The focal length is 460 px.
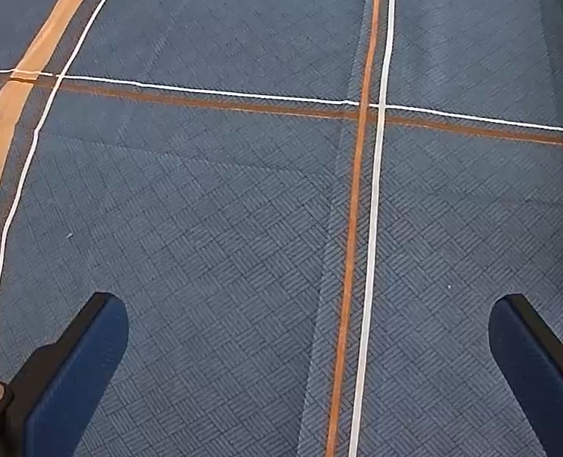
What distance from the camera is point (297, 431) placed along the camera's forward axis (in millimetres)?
188

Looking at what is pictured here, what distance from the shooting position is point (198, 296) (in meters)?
0.212

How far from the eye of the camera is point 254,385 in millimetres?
196

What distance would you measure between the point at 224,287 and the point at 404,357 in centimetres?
8.8

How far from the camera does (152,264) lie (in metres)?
0.219

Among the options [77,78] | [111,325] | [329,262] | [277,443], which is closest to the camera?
[111,325]

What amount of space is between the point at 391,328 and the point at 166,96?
17.3cm

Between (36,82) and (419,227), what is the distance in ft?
0.837

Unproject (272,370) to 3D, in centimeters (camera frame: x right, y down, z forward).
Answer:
(-0.4, 6.4, 19.8)

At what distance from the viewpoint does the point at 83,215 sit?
9.11 inches

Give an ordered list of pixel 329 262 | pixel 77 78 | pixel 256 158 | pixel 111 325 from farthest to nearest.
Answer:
pixel 77 78
pixel 256 158
pixel 329 262
pixel 111 325

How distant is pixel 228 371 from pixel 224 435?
1.19 inches

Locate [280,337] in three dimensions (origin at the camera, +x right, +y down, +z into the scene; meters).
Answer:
(-0.001, 0.049, 0.202)

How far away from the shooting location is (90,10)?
0.280 meters

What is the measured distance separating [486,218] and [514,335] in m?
0.129

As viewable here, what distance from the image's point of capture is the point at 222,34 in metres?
0.258

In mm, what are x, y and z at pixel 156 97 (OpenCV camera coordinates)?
(-73, -74, 249)

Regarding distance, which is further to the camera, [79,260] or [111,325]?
[79,260]

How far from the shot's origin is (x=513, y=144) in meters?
0.215

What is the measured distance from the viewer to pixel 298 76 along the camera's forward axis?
0.242m

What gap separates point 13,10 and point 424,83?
32.0cm

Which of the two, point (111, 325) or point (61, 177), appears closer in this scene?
point (111, 325)

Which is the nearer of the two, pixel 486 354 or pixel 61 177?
pixel 486 354
